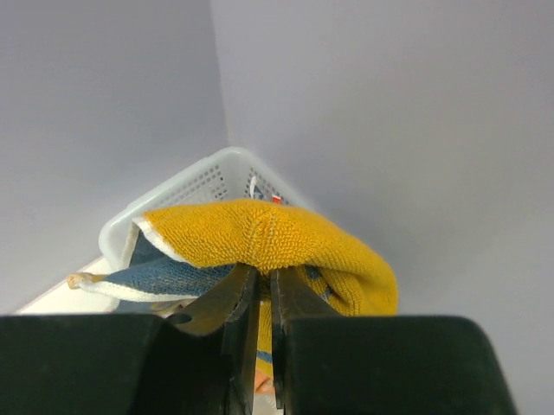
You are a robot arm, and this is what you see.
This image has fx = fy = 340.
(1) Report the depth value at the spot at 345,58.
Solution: Roughly 29.1 centimeters
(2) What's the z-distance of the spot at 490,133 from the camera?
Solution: Roughly 23.7 centimeters
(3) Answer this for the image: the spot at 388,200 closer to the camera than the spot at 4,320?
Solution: No
